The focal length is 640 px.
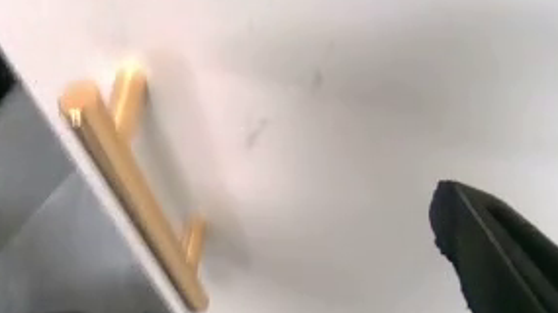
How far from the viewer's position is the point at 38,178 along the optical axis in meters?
0.944

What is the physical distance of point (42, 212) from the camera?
0.958 metres

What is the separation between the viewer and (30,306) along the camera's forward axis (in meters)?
0.881

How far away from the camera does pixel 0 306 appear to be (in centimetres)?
88.8

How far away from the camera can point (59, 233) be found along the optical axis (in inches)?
36.79

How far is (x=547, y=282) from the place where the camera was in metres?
0.098
